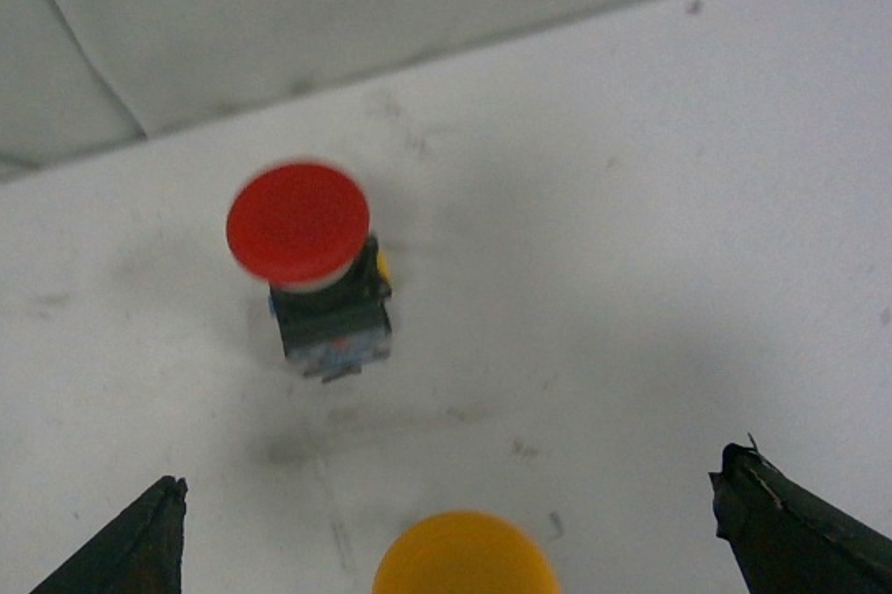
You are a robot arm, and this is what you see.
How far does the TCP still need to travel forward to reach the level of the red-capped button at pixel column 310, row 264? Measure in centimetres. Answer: 8 centimeters.
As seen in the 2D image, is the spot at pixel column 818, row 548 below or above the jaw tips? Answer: Below.
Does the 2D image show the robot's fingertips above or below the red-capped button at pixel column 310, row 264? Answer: Below.
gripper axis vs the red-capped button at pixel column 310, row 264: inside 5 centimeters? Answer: Yes.
